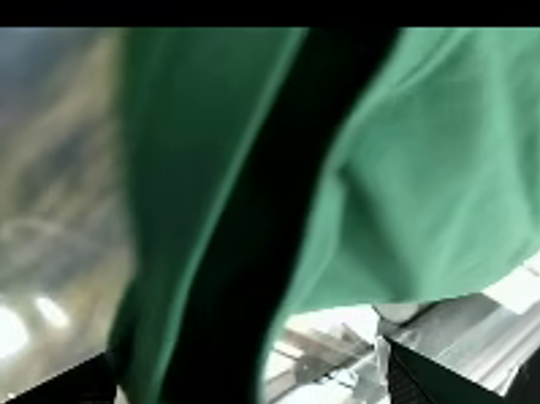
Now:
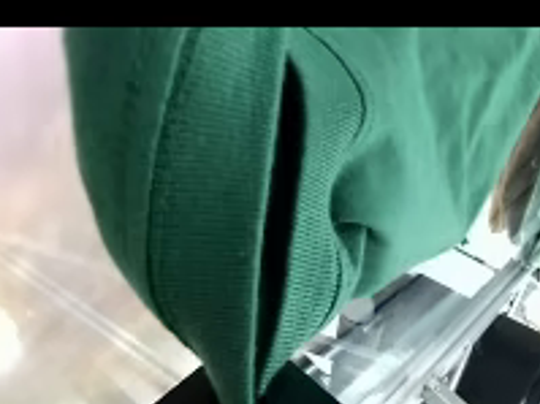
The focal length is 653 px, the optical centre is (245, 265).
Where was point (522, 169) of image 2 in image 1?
out of view
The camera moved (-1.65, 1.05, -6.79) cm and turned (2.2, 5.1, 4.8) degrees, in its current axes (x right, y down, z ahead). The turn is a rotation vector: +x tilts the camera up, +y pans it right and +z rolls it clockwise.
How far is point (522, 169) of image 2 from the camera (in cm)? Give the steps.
Same point in image 1: out of view, so can't triangulate
Depth by eye ~ 89.3 cm
